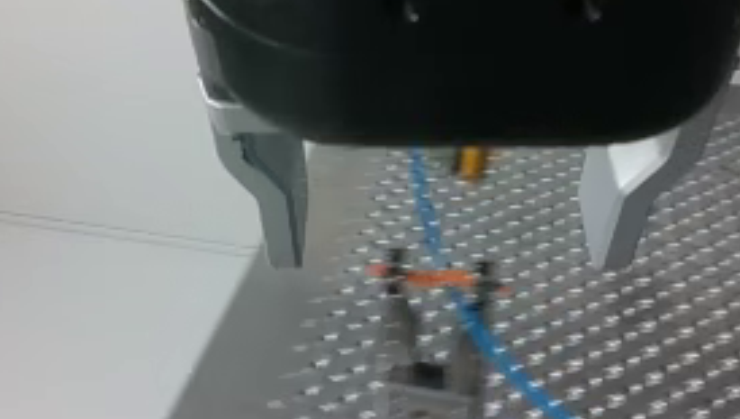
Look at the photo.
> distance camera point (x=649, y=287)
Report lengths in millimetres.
About 490 millimetres
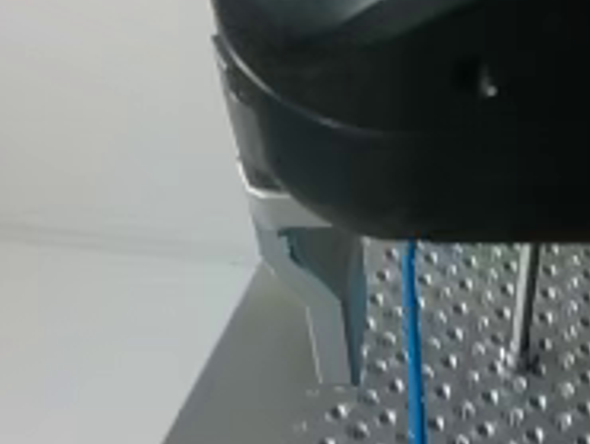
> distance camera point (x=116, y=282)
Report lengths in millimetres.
About 1766 millimetres
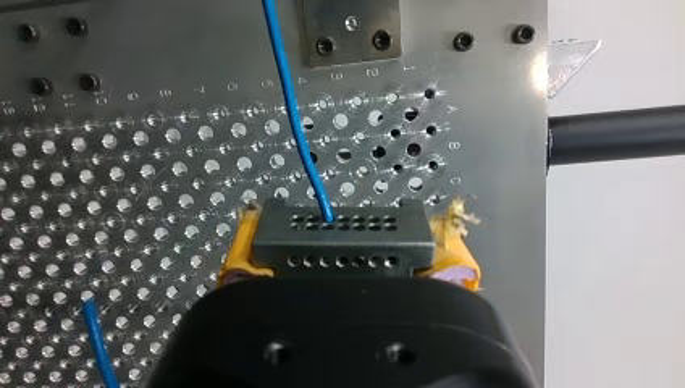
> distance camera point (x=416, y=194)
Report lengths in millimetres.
About 285 millimetres
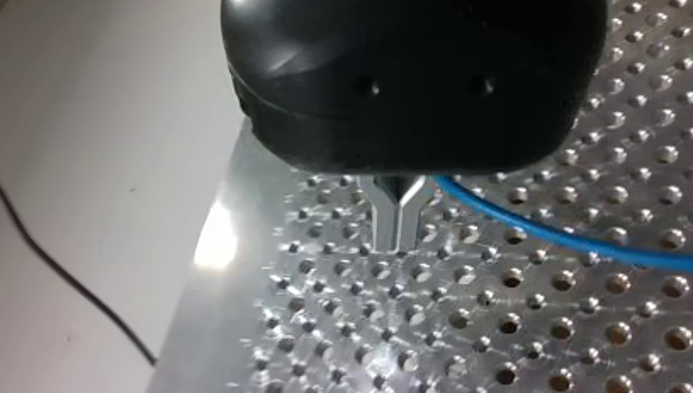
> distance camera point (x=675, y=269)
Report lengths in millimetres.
About 200 millimetres
